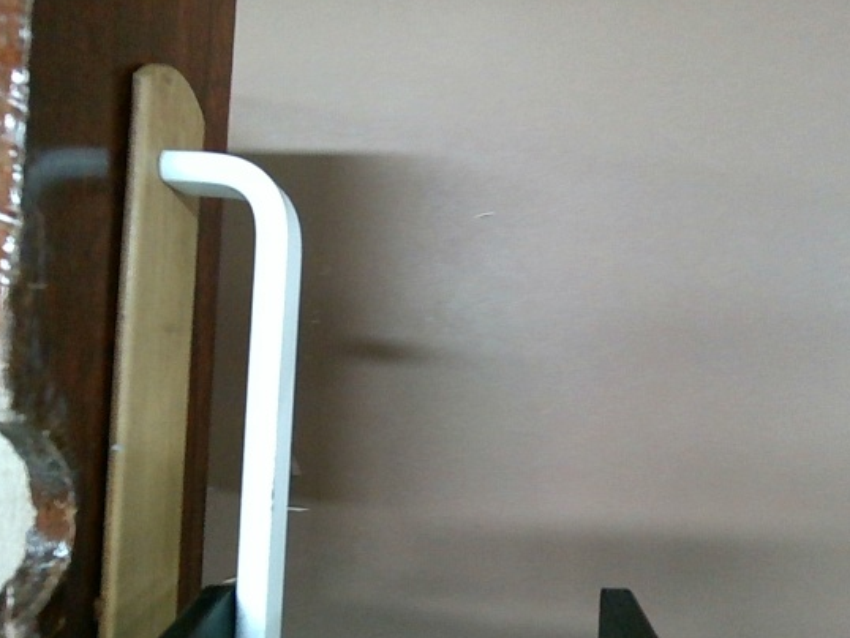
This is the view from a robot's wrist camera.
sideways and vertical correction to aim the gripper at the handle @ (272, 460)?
0.033 meters to the left, then 0.044 meters up.
